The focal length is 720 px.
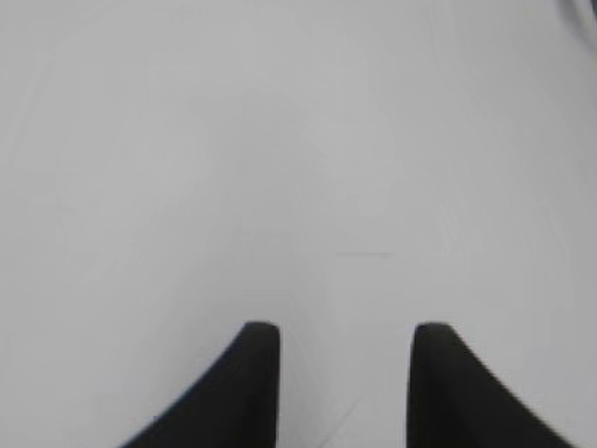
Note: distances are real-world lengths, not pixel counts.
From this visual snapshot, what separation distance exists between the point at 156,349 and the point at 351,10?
312 millimetres

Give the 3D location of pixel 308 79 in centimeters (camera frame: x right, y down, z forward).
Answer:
(0.7, -10.4, 51.5)

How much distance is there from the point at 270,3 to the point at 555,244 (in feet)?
0.978

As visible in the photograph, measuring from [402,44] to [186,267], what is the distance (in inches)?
9.53

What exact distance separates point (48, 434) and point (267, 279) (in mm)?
135

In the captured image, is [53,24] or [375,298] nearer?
[375,298]

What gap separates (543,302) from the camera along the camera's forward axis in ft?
1.290

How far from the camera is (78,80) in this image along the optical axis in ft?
1.720

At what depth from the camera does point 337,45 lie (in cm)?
53.5

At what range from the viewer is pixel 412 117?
486 mm

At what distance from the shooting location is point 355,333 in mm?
389

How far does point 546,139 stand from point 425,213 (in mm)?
105

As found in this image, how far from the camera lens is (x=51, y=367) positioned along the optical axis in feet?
1.273

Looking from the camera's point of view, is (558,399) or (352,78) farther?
(352,78)

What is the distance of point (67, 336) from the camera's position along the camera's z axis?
1.307 feet

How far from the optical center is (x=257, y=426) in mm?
97

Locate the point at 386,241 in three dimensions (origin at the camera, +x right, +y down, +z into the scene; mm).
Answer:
(52, 10, 424)

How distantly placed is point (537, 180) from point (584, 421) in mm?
157

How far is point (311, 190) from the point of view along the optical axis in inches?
17.76

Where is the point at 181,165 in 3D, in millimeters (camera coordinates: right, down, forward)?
(-76, -38, 469)
